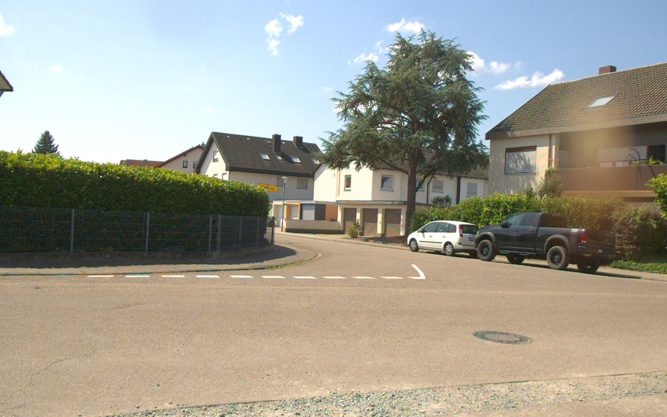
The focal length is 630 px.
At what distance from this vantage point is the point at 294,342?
7.31 metres

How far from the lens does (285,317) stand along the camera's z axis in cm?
855

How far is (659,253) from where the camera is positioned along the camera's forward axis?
26.4m

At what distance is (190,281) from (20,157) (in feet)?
20.7

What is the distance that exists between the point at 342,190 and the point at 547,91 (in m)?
26.7

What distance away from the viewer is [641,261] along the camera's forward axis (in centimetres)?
2498

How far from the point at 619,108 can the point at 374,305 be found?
28.1m

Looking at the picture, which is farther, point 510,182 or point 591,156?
point 510,182

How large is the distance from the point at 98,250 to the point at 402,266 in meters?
8.87

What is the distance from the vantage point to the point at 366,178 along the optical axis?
6069 centimetres

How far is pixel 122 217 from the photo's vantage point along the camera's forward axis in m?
17.2

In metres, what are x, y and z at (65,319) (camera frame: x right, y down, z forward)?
(-3.24, 1.28, 7.61)

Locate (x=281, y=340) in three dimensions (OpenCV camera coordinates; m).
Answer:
(-0.60, 1.43, 7.20)

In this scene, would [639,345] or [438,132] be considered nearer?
[639,345]

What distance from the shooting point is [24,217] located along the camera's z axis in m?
15.3

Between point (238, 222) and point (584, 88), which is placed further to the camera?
point (584, 88)

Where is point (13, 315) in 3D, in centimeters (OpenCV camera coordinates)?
(-393, 125, 773)

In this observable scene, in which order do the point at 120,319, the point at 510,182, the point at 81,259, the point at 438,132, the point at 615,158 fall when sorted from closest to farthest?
the point at 120,319, the point at 81,259, the point at 615,158, the point at 510,182, the point at 438,132

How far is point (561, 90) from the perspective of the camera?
40.9 m

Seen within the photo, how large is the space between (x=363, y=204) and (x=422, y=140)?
45.3 ft

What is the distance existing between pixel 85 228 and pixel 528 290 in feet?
36.6

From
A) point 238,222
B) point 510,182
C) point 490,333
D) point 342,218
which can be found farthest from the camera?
point 342,218

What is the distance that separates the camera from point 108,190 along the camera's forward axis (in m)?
16.9
